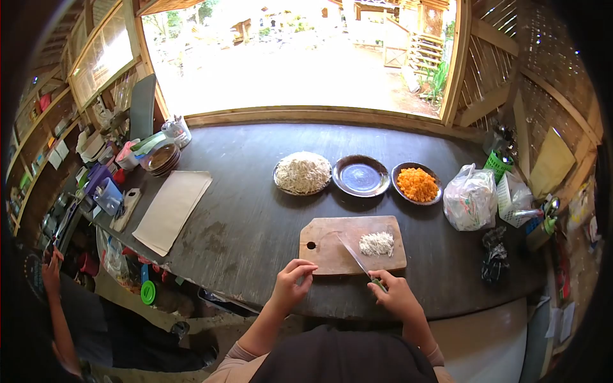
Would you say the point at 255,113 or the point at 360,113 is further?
the point at 255,113

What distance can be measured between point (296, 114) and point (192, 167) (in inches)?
21.98

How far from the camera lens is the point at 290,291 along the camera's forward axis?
1.180 feet

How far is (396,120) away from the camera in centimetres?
82.5

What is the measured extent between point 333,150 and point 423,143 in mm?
429

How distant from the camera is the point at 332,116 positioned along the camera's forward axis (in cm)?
90.1

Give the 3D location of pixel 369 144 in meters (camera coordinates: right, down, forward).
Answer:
(0.240, -0.181, 0.758)

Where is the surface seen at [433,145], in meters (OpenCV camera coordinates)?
(0.566, -0.199, 0.762)

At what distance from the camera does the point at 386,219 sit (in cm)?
51.2

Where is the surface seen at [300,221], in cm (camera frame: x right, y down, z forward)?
(-2.5, 9.0, 55.1)

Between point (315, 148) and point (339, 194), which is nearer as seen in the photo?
point (339, 194)

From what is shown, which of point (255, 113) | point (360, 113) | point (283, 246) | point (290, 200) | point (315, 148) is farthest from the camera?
point (255, 113)

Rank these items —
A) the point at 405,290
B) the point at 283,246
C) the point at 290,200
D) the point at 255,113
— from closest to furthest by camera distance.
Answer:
the point at 405,290 → the point at 283,246 → the point at 290,200 → the point at 255,113

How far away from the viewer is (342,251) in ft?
1.511

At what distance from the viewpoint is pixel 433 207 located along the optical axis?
0.543 meters

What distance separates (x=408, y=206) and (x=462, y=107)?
751 millimetres

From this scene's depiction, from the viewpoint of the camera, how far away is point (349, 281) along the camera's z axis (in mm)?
430

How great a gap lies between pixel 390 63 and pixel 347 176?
5574 mm

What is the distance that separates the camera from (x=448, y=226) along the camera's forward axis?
1.640 feet

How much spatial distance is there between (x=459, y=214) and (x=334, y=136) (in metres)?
0.567

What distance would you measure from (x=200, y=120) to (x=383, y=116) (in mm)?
1024

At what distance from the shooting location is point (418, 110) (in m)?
3.074

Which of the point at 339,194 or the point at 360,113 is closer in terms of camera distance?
the point at 339,194
